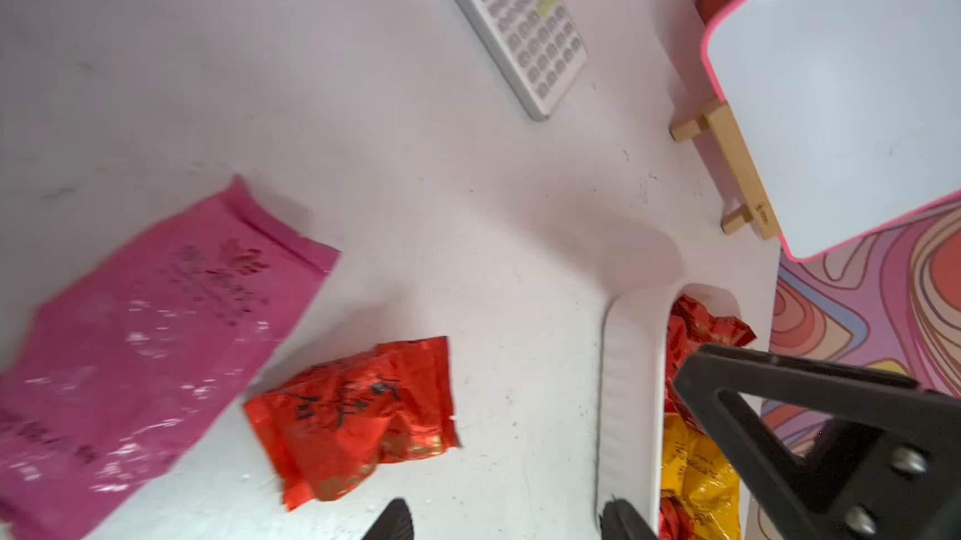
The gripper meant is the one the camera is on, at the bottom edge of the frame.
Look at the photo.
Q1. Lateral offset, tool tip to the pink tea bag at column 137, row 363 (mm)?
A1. Left by 126 millimetres.

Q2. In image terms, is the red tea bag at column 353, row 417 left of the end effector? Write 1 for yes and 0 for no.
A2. 1

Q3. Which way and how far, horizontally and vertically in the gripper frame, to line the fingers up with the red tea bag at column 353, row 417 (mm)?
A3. Left by 68 millimetres, down by 28 millimetres.

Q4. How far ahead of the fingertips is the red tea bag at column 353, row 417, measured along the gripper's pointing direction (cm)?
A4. About 6.6 centimetres.

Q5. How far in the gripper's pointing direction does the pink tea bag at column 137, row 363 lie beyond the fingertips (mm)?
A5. About 44 millimetres.

